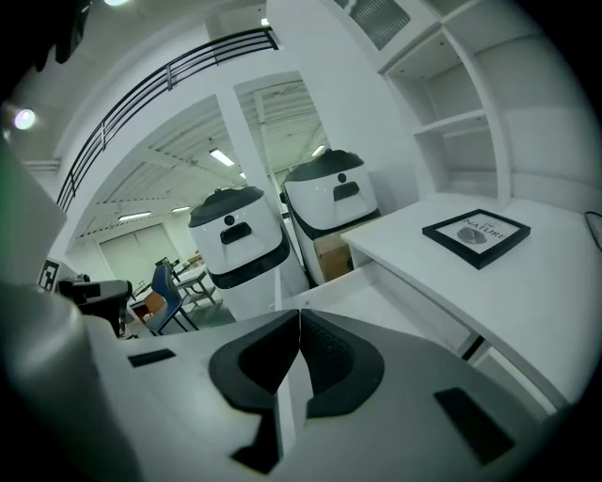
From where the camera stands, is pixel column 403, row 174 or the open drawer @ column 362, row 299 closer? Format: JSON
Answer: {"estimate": "open drawer @ column 362, row 299"}
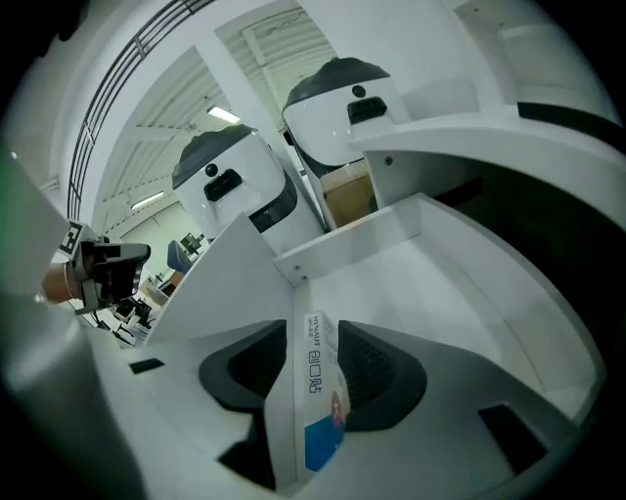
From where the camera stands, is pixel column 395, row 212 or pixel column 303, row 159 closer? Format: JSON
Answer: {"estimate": "pixel column 395, row 212"}
